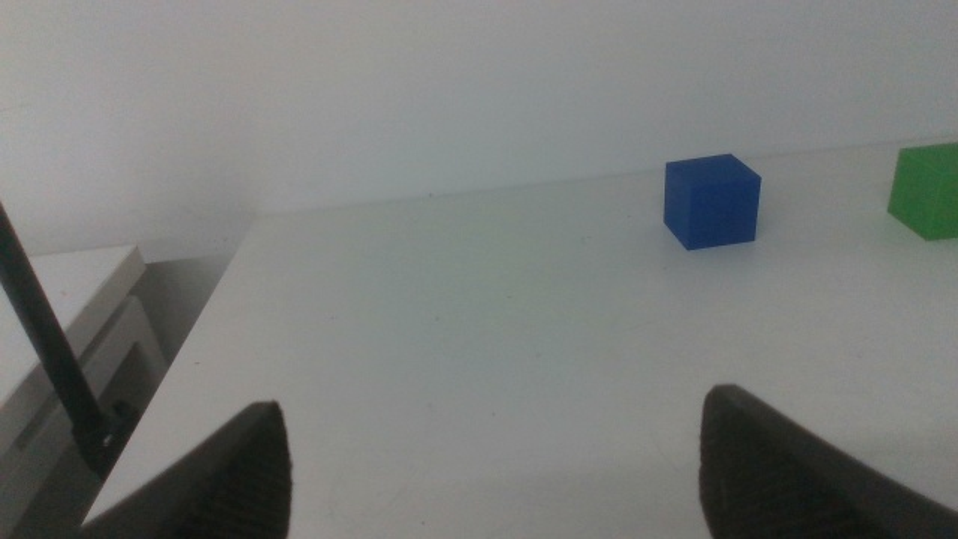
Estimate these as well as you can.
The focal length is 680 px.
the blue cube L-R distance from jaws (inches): 6.4 to the right
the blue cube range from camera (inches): 18.9
